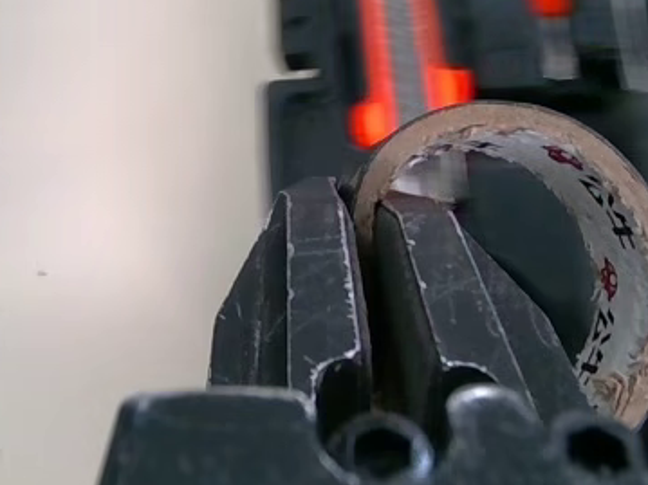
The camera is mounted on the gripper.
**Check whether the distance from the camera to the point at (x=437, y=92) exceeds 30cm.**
nope

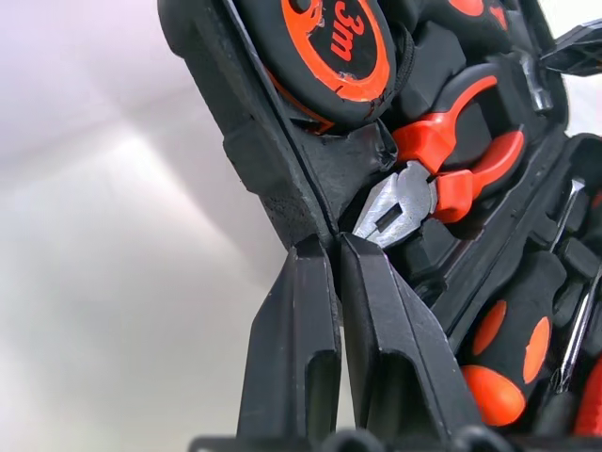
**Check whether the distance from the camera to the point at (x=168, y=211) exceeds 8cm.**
yep

